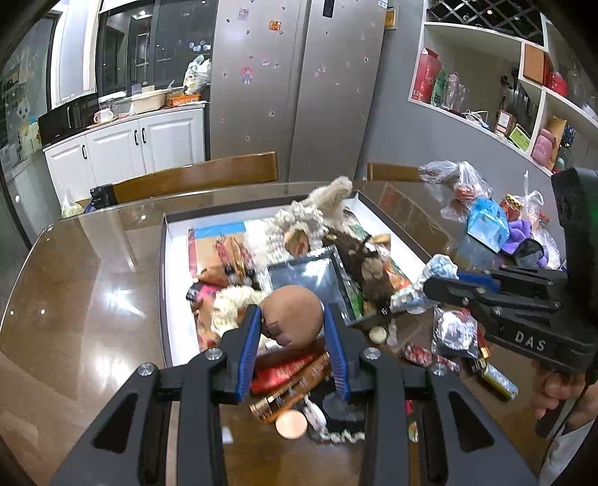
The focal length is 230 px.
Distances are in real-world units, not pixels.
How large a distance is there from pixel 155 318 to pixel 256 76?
111.2 centimetres

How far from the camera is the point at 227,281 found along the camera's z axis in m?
0.217

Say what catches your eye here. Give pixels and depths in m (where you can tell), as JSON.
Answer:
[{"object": "glass-topped table", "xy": [75, 298]}, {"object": "brown ball-shaped toy", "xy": [293, 316], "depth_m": 0.107}, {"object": "shallow box", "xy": [166, 283], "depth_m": 0.215}, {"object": "knitted toy", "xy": [410, 297], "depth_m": 0.163}]

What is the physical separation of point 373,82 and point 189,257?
4.525 ft

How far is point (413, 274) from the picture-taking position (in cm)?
28.2

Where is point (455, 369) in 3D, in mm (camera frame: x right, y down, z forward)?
(177, 130, 179)

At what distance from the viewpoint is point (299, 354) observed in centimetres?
18.1

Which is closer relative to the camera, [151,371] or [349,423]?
[151,371]

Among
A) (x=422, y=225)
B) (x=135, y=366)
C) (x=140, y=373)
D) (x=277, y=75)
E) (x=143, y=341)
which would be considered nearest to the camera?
(x=140, y=373)

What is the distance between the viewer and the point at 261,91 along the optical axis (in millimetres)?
919

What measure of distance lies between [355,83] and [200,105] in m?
0.971

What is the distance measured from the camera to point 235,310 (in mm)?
168

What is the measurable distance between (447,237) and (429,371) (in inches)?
17.05

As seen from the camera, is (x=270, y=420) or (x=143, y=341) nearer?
(x=270, y=420)

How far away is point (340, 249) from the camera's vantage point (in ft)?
0.753

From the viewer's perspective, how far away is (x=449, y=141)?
30.94 inches

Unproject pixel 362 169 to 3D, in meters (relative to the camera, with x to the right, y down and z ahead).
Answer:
(0.463, -0.536, 1.416)

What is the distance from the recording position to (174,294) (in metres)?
0.228
